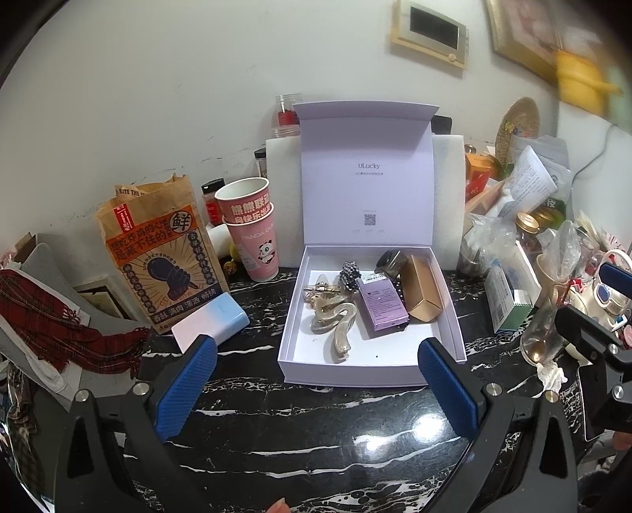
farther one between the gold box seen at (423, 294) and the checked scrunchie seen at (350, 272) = The checked scrunchie
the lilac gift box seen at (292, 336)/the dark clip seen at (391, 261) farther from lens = The dark clip
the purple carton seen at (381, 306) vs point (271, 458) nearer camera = Point (271, 458)
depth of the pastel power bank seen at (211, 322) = 13.4 inches
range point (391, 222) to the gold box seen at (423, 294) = 5.4 inches
